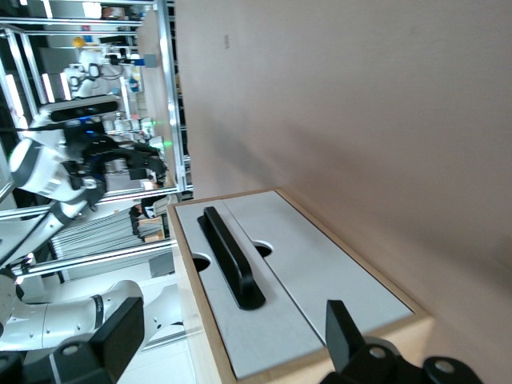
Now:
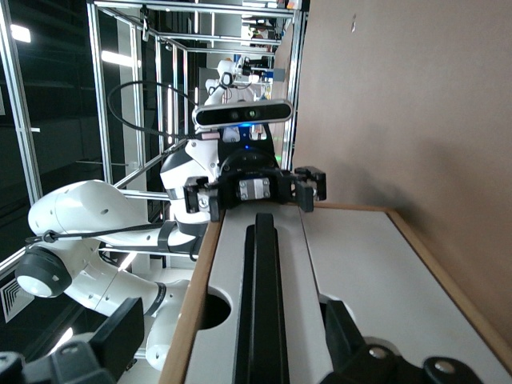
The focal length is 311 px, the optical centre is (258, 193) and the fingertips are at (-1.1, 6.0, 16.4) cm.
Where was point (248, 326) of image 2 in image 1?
[230, 260]
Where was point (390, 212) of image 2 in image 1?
[277, 190]
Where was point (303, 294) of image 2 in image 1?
[244, 243]
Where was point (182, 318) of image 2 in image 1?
[188, 271]
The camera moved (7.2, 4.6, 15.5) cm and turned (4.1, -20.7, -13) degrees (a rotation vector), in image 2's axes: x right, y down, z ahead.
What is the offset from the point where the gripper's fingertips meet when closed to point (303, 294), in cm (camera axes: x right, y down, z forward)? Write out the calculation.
Same point in image 1: (244, 243)
Lens distortion: small
Corrected for the turn = (244, 243) rotated by (-4.1, 20.7, 13) degrees = (345, 277)
Parallax in x = 345 − 303 = 42 px
Pixels from centre = 345 − 258 = 87 px
Depth = (focal length × move right − pixels from centre × move ahead) ÷ parallax = (311 × 7.2 − 87 × 15.5) ÷ 42 = (2239.2 − 1348.5) ÷ 42 = 890.7 ÷ 42 = 21.2 cm
Right of the camera = (x − centre x) × depth ÷ focal length = (303 − 258) × 21.2 ÷ 311 = 3.1 cm
Down from the camera = (y − centre y) × depth ÷ focal length = (294 − 193) × 21.2 ÷ 311 = 6.9 cm
Offset = (right, down, depth) − fingertips = (3.1, 6.9, 21.2) − (-1.1, 6.0, 16.4) = (4.2, 0.9, 4.8) cm
Would closing now pinch that exact spot? no
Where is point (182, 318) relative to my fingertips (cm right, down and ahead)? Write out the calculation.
Same point in image 1: (188, 271)
Lens distortion: small
Corrected for the turn = (188, 271) rotated by (-4.1, 20.7, 13) degrees = (282, 288)
Parallax in x = 282 − 182 = 100 px
Pixels from centre = 282 − 258 = 24 px
Depth = (focal length × move right − pixels from centre × move ahead) ÷ parallax = (311 × 7.2 − 24 × 15.5) ÷ 100 = (2239.2 − 372) ÷ 100 = 1867.2 ÷ 100 = 18.7 cm
Right of the camera = (x − centre x) × depth ÷ focal length = (182 − 258) × 18.7 ÷ 311 = -4.6 cm
Down from the camera = (y − centre y) × depth ÷ focal length = (318 − 193) × 18.7 ÷ 311 = 7.5 cm
Offset = (right, down, depth) − fingertips = (-4.6, 7.5, 18.7) − (-1.1, 6.0, 16.4) = (-3.5, 1.5, 2.3) cm
Would closing now pinch that exact spot? no
